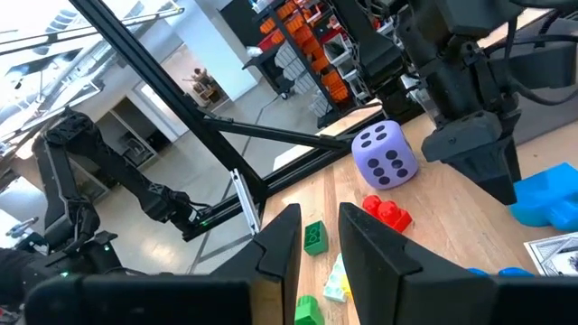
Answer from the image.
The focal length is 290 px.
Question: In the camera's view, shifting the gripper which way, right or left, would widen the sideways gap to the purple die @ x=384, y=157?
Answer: Left.

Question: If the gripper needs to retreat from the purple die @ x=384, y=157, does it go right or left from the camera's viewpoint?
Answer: Left.

